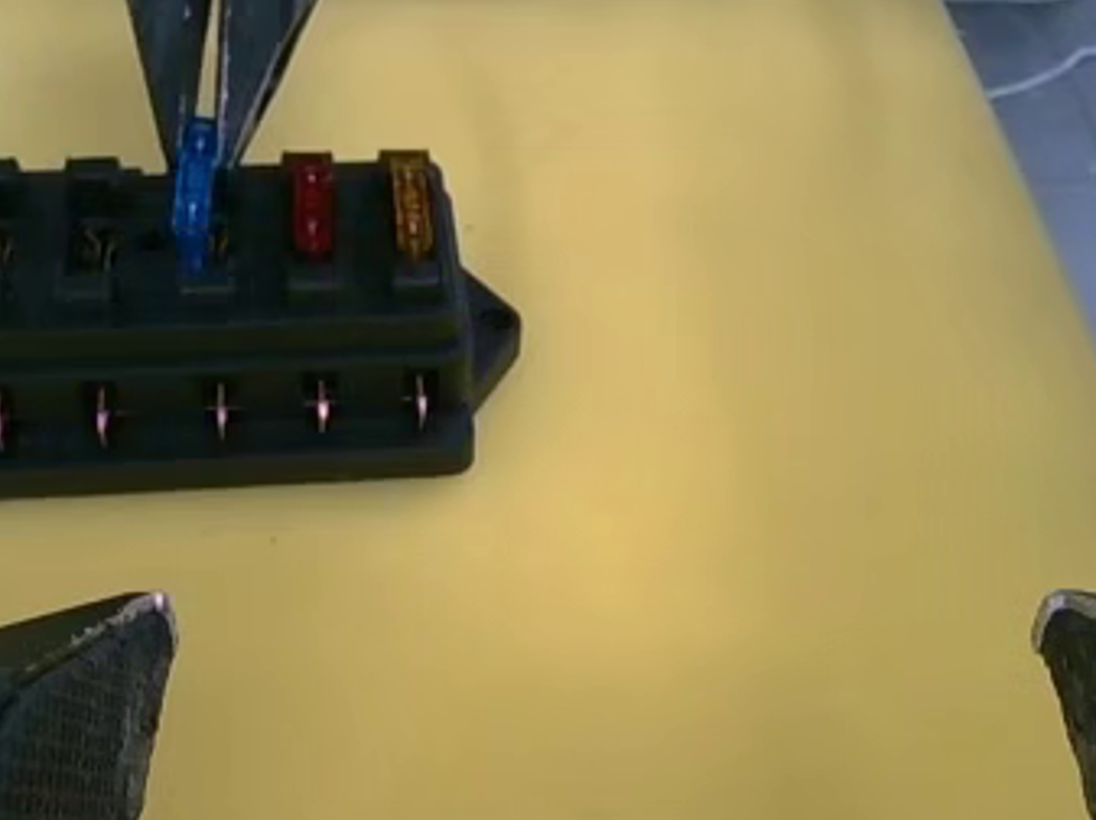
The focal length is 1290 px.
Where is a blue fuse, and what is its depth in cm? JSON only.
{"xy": [203, 138], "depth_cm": 17.4}
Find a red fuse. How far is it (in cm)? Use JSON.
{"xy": [310, 170], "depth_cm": 18.1}
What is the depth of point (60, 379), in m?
0.178
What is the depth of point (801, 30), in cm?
27.4
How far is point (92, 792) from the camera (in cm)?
8.3
